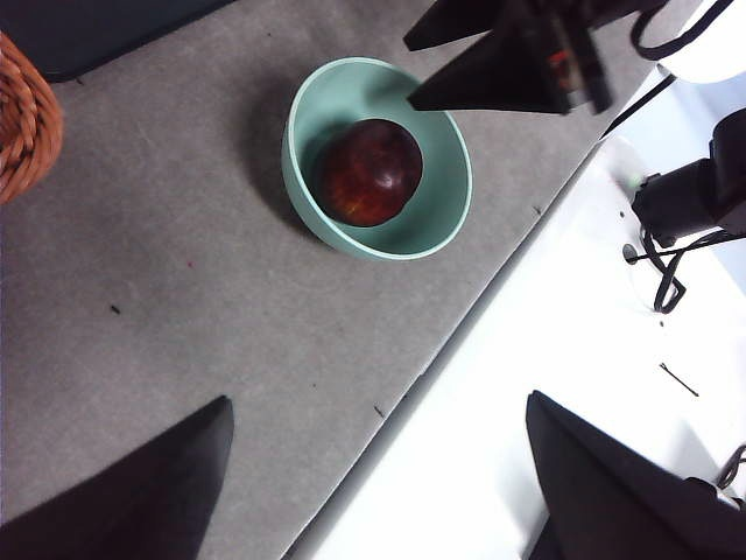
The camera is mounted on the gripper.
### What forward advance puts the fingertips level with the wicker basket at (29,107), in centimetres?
11.4 centimetres.

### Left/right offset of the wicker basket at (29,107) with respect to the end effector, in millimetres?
139 millimetres left.

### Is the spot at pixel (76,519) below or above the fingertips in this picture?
Below.

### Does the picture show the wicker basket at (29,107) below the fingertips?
No.

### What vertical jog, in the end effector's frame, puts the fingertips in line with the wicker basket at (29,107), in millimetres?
62 millimetres up.

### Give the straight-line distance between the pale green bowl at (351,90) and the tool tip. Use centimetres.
25.3 centimetres.

